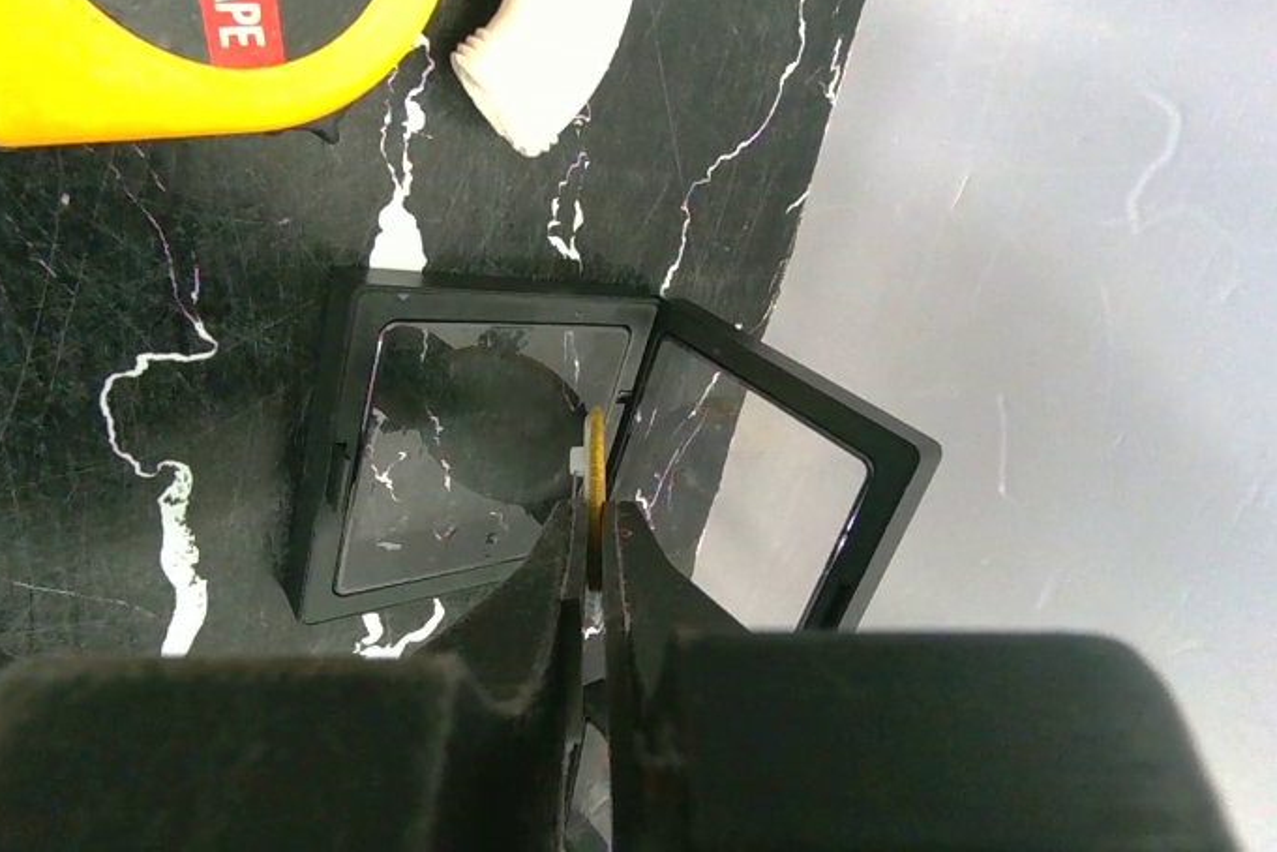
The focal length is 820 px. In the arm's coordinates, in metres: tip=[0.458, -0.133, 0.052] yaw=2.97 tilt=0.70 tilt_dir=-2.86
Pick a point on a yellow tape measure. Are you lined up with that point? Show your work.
Yellow tape measure: pixel (117, 45)
Spot straight below the gripper: (487, 438)
Offset right in the image ≈ -0.048 m
Offset up in the image ≈ 0.083 m
Image right, in the arm's axes = (cos(yaw), sin(yaw)) = (cos(2.97), sin(2.97)) = (-0.985, 0.171)
Image up, in the arm's axes = (-sin(yaw), cos(yaw)) = (-0.171, -0.985)
Move = offset right × image right + offset up × image up = -0.048 × (-0.985, 0.171) + 0.083 × (-0.171, -0.985) = (0.033, -0.090) m
New position = tip + move = (0.458, -0.133) + (0.033, -0.090) = (0.491, -0.223) m
Distance to move = √(0.033² + (-0.090)²) = 0.096 m
Lined up (within 0.02 m)? 0.096 ≥ 0.02, so no
